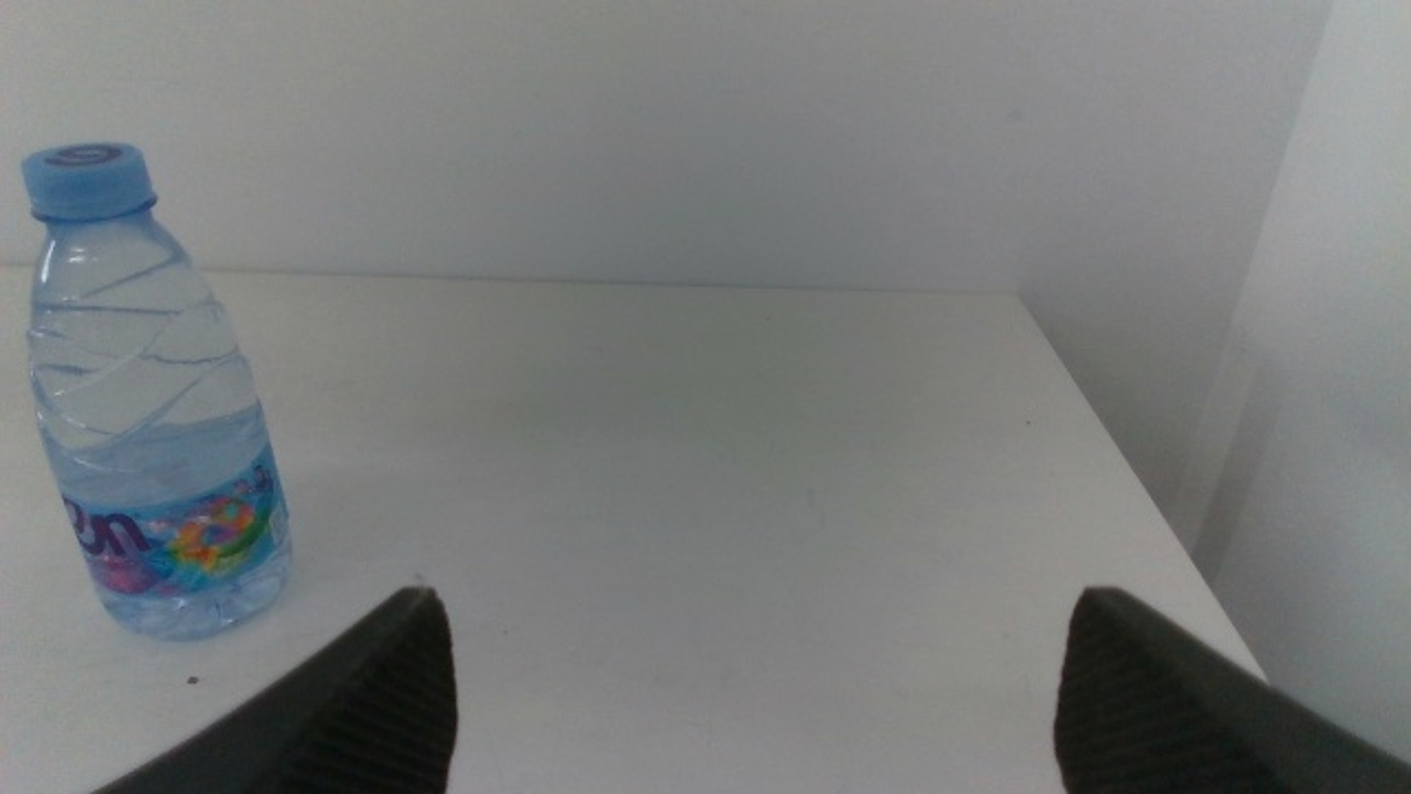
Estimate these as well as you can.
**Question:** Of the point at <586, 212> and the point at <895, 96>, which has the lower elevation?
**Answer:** The point at <586, 212>

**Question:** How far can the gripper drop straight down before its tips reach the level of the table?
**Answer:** Roughly 16.3 centimeters

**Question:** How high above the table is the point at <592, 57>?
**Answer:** Roughly 14.3 centimeters

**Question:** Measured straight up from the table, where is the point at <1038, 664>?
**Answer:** Roughly 0.0 centimeters

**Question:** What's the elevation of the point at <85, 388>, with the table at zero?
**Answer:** Roughly 10.1 centimeters

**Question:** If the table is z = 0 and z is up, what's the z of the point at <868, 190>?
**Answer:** Roughly 6.9 centimeters

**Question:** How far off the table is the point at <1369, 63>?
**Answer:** Roughly 16.2 centimeters

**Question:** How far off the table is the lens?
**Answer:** Roughly 24.8 centimeters

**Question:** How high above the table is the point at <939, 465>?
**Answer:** Roughly 0.0 centimeters

